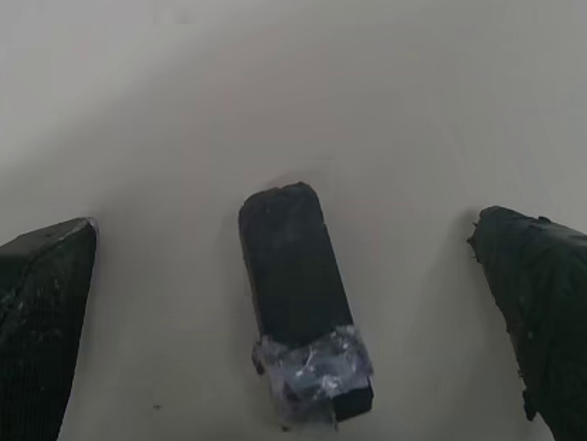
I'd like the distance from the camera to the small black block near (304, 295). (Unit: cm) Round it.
Somewhere near 9 centimetres.
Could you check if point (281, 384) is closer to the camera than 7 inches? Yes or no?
Yes.
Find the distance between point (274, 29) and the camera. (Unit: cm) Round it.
Its depth is about 12 centimetres.
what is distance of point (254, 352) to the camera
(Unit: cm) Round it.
Depth: 9 centimetres.
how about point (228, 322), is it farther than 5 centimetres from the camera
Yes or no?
Yes.
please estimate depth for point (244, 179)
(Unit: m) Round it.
0.11 metres, roughly.
